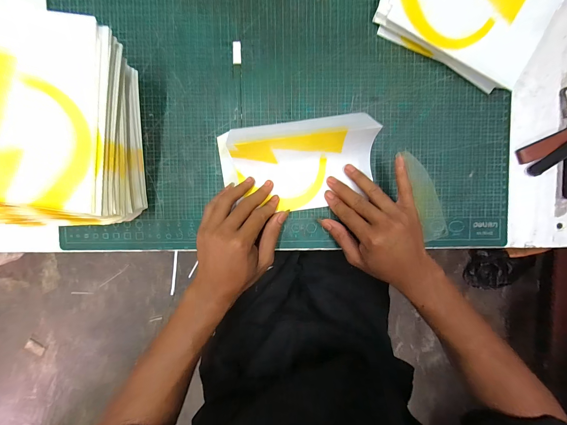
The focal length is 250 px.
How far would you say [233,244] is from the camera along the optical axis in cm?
27.1

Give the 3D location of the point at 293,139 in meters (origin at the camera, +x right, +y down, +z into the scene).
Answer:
(0.011, -0.086, 0.295)

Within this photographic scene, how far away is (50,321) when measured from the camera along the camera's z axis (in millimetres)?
1066

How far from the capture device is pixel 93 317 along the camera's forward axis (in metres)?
1.081

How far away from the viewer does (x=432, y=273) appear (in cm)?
29.9

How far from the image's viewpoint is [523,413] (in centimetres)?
28.5

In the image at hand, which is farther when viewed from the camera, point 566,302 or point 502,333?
point 502,333

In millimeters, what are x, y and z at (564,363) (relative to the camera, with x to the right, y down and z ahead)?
(933, 503, 828)

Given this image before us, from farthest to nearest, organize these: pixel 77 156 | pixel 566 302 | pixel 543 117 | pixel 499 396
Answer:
pixel 566 302, pixel 543 117, pixel 499 396, pixel 77 156

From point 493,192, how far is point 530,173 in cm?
5.9

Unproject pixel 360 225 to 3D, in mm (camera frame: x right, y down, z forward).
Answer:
(90, 15, 292)

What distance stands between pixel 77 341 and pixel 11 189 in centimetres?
122.6

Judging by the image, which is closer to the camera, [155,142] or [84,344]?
[155,142]

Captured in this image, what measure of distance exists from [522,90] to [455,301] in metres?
0.304

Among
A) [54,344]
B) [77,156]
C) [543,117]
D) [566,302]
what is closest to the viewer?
[77,156]

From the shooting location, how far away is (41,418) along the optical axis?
115.1cm

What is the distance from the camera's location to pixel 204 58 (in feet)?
1.064

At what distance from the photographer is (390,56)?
32.8 cm

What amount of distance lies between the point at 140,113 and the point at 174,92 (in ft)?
0.170

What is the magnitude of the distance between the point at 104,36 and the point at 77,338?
4.403 ft

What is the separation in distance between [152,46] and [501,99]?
467 millimetres

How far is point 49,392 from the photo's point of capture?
112.6 cm
